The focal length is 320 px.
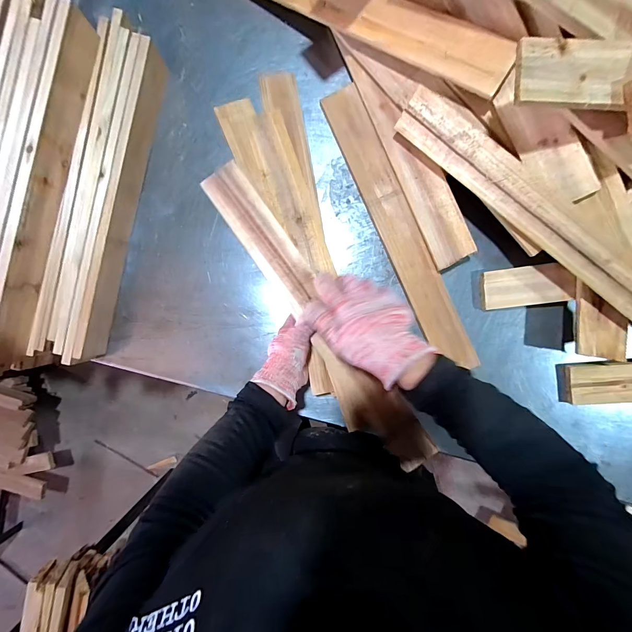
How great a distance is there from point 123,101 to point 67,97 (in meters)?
0.068

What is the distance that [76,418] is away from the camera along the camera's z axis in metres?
1.317

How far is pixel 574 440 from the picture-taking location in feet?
1.666

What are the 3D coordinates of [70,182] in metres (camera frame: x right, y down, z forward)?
(-0.365, -0.199, 0.482)

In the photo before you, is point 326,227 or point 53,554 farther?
point 53,554

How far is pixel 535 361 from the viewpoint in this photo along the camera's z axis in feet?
1.682

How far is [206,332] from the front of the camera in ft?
1.791

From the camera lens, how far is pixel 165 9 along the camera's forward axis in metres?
0.524

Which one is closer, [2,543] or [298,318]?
[298,318]

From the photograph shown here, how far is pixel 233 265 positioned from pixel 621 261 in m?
0.534

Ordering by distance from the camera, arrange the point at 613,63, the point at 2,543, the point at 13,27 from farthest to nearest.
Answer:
the point at 2,543, the point at 13,27, the point at 613,63

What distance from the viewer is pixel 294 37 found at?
0.517 meters

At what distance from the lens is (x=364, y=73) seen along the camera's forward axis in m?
0.491

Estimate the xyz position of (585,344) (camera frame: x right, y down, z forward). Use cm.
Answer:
(38.1, 4.1, 45.9)

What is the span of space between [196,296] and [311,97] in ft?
1.222

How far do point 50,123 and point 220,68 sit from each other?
26.5cm

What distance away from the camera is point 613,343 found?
45.1 centimetres

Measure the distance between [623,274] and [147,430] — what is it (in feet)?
5.137

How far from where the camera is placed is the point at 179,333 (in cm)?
54.7

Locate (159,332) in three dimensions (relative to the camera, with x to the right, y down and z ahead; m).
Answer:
(-0.266, 0.028, 0.552)

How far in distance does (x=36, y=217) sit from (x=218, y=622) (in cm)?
53.6

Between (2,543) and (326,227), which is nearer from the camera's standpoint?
(326,227)

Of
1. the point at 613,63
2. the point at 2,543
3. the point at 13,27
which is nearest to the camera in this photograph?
the point at 613,63
